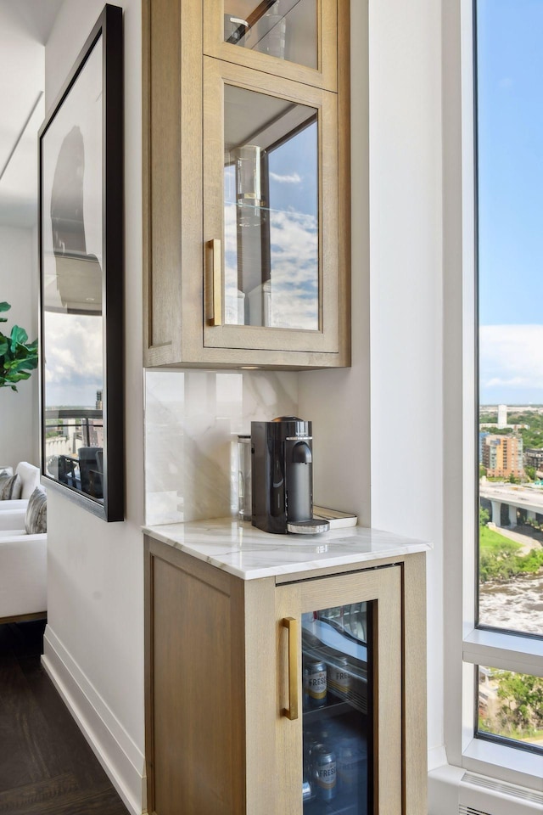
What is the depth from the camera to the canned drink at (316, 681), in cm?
142.2
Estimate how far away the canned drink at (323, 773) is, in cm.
142.9
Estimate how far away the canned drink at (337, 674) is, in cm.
146.3
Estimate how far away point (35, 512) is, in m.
3.604
